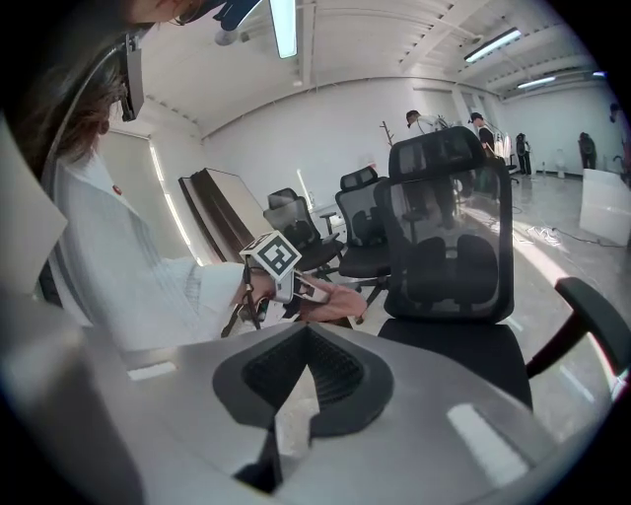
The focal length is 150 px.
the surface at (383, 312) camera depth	3.4 ft
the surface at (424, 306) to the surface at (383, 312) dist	2.2 ft
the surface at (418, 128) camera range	6.4 ft
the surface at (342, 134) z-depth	6.8 ft
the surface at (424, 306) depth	1.5 ft
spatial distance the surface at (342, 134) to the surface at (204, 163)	7.7 ft
